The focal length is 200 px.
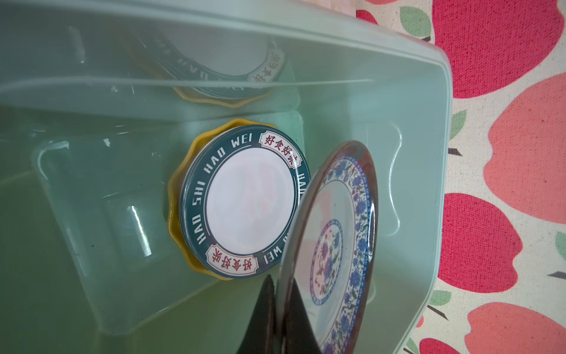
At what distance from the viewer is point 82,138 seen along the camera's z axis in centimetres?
18.0

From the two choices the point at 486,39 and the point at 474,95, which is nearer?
the point at 486,39

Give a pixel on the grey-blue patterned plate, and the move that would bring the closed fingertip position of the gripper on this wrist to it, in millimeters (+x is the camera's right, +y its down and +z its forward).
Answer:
(334, 244), offset (42, -1, 54)

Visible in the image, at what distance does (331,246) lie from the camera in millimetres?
145

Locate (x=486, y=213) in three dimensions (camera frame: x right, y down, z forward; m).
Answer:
(0.350, 0.062, 0.333)

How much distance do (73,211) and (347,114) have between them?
0.31 meters

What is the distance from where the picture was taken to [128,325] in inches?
8.57

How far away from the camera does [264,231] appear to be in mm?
270

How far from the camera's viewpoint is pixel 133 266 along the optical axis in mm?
214

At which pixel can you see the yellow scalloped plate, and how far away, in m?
[176, 214], 0.210 m

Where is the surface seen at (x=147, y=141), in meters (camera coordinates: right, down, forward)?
(-0.139, -0.032, 0.210)

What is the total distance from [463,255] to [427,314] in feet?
0.60

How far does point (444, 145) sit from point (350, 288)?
0.541 ft

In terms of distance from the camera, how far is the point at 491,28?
27.5 centimetres

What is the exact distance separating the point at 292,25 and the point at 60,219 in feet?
0.80

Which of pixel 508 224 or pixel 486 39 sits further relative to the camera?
pixel 508 224

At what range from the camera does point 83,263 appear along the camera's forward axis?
0.19 metres

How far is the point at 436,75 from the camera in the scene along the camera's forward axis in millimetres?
183

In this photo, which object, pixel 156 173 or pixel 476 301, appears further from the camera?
pixel 476 301
